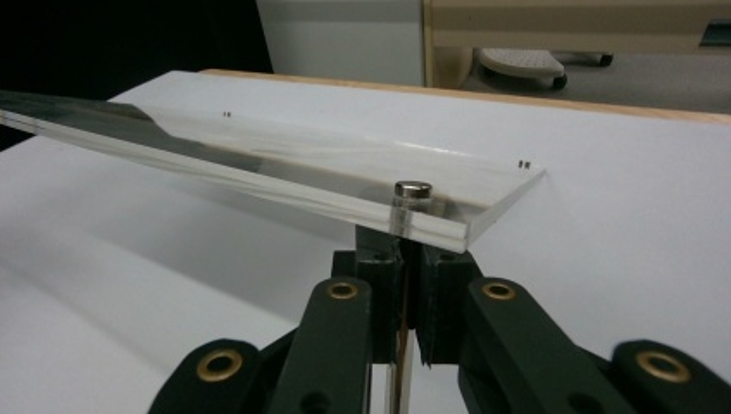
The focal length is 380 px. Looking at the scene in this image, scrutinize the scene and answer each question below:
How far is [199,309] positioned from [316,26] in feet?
4.622

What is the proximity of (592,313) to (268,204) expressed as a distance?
21.9cm

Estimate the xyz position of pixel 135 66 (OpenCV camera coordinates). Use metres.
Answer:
(-0.655, -0.400, 1.062)

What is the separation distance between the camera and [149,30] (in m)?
1.078

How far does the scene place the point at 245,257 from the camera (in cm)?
24.5

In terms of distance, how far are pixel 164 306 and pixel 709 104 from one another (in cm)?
178.9

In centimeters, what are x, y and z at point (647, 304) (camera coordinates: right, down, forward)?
(13.9, 4.8, 18.3)

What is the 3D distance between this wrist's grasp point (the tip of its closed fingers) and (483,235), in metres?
0.137

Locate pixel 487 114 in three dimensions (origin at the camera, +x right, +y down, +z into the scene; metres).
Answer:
(0.114, -0.086, 0.348)

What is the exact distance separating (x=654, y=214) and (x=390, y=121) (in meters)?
0.220

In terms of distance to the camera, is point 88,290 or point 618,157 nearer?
point 88,290

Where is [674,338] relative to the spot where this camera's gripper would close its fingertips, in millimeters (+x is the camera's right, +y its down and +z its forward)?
(132, 54, 57)

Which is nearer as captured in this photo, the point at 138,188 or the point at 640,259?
the point at 640,259

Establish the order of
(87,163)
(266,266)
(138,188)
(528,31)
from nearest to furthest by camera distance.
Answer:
1. (266,266)
2. (138,188)
3. (87,163)
4. (528,31)

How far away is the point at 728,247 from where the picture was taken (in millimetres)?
203

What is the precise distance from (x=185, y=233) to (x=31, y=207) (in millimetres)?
171

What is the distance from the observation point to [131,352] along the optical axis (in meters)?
0.200

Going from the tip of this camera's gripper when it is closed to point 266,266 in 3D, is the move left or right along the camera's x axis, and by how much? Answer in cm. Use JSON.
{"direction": "left", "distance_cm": 7.1}

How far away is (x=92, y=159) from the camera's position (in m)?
0.383

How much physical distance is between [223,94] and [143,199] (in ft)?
0.707

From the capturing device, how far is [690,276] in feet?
0.631

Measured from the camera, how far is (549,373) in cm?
4.8

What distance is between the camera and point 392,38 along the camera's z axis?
135.0cm

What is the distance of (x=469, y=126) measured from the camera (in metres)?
0.334

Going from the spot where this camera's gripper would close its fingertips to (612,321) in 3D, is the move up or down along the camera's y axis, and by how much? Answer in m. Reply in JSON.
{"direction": "down", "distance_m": 0.049}

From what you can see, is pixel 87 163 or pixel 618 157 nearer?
pixel 618 157

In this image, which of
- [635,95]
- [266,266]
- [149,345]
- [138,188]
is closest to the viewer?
[149,345]
